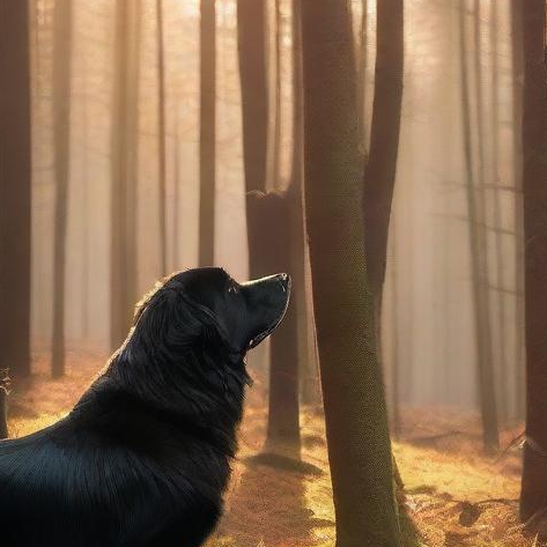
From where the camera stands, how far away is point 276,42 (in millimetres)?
17905

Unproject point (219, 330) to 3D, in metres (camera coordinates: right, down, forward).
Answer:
(-0.26, 0.27, 4.87)

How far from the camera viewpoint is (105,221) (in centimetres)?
5763

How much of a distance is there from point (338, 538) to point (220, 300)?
2.93 m

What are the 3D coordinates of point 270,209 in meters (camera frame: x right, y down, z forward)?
(-0.04, -0.80, 12.68)

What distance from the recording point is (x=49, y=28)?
79.3ft

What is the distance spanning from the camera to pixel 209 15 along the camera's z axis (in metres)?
15.3

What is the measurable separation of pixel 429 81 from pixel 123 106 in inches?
489

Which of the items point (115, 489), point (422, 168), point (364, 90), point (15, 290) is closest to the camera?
point (115, 489)

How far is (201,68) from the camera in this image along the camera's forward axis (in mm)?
15150

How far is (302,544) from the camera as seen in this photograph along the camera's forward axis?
889 cm

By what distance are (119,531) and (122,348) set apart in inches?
34.5

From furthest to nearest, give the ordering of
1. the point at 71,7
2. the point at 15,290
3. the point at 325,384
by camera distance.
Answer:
the point at 71,7 > the point at 15,290 > the point at 325,384

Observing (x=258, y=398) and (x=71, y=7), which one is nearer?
(x=258, y=398)

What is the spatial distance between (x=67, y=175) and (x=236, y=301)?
63.1 ft

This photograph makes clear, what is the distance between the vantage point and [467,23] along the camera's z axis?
80.9 feet

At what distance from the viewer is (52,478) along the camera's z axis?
14.8 ft

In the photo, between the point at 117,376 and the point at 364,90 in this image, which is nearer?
the point at 117,376

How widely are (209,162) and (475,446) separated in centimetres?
863

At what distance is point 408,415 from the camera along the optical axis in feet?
89.2

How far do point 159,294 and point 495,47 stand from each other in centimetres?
1999

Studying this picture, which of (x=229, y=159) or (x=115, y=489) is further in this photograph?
(x=229, y=159)

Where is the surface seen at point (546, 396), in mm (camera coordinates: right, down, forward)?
(2531, 1128, 9613)
